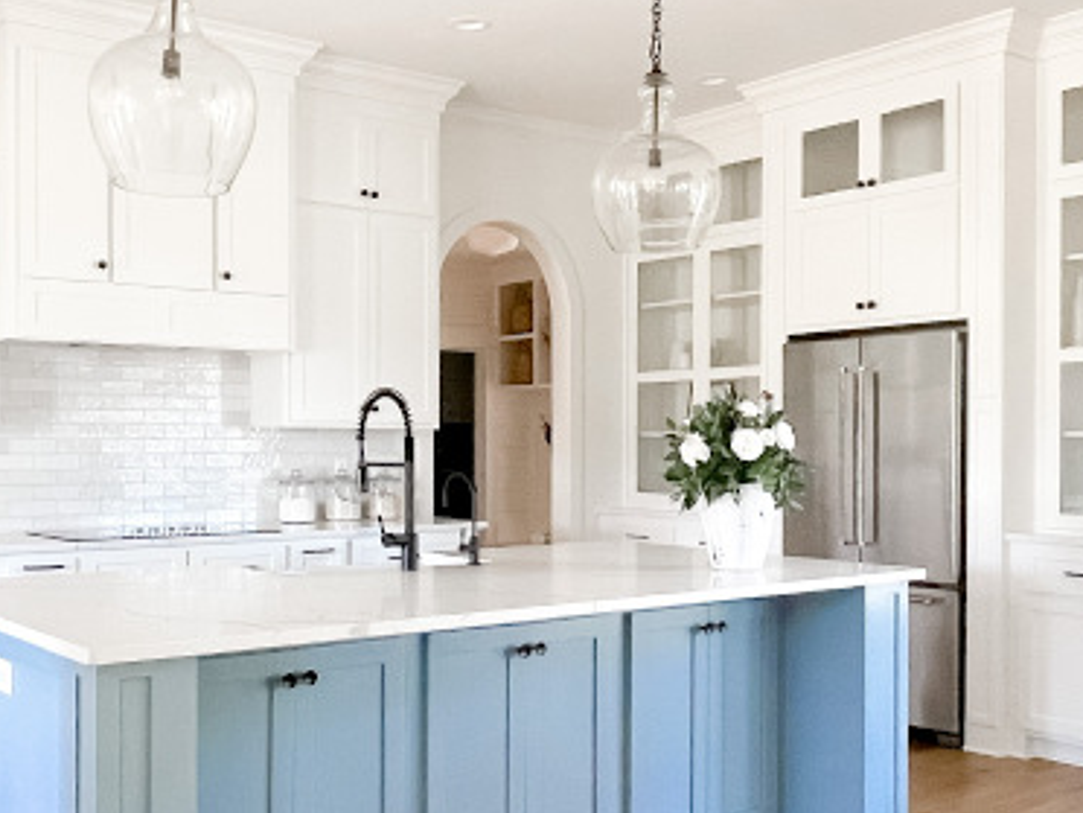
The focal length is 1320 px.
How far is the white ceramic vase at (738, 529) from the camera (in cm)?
371.7
